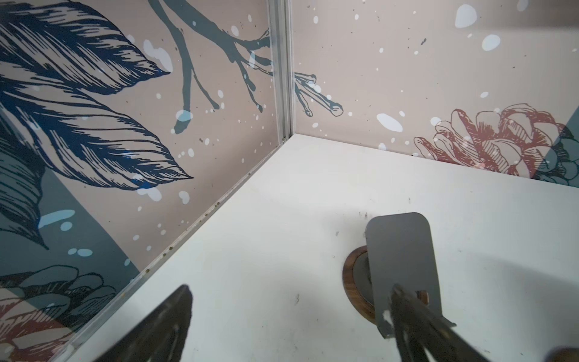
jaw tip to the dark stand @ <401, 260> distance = 15.8 cm.
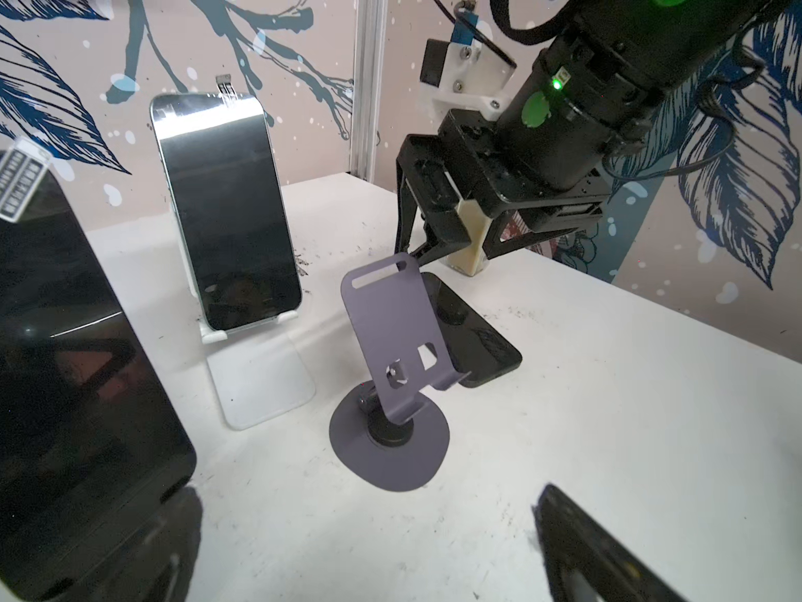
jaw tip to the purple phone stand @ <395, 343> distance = 11.4 cm.
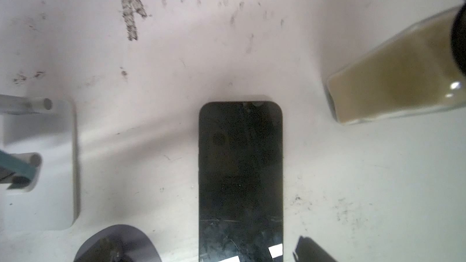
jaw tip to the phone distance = 8.0 cm.
